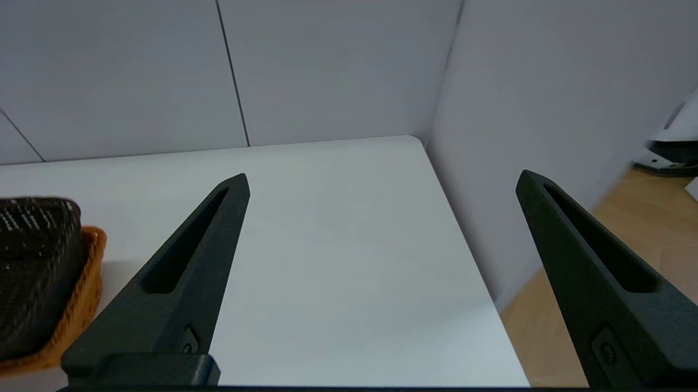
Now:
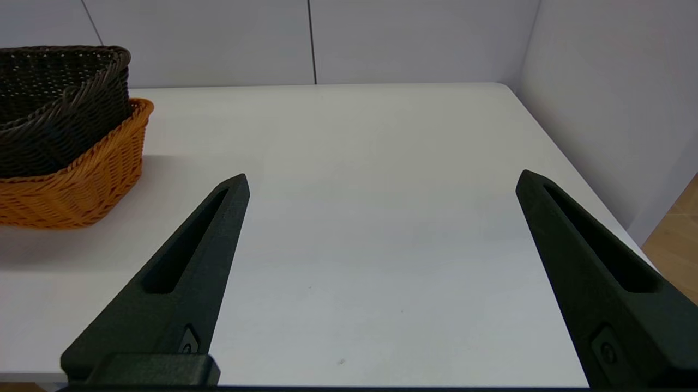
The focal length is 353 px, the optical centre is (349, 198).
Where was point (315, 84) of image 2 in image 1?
[248, 145]
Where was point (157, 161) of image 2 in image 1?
[113, 268]
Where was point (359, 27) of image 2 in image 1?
[285, 98]
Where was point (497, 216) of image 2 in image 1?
[408, 303]
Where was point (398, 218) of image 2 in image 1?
[335, 314]
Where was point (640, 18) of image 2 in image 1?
[505, 146]
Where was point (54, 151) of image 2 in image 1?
[35, 332]
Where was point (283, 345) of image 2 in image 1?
out of view
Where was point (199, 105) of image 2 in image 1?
[135, 180]
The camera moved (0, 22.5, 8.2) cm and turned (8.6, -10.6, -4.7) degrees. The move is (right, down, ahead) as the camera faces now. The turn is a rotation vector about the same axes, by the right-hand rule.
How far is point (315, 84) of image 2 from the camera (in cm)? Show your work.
In image 1: (248, 145)
Lens distortion: small
With the camera's turn undone = (248, 145) rotated by (-8.6, 10.6, 4.7) degrees = (319, 194)
Parallax in y = 194 - 84 = 110 px
Pixels from centre = 194 - 198 = -4 px
Depth = (focal length * move down - pixels from centre * move ahead) / parallax = (353 * 22.5 - (-4) * 8.2) / 110 = (7942.5 - (-32.8)) / 110 = 7975.3 / 110 = 72.5 cm
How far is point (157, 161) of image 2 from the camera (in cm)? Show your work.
In image 1: (113, 268)
Lens distortion: small
With the camera's turn undone = (113, 268) rotated by (-8.6, 10.6, 4.7) degrees = (185, 299)
Parallax in y = 299 - 161 = 138 px
Pixels from centre = 299 - 198 = 101 px
Depth = (focal length * move down - pixels from centre * move ahead) / parallax = (353 * 22.5 - 101 * 8.2) / 138 = (7942.5 - 828.2) / 138 = 7114.3 / 138 = 51.6 cm
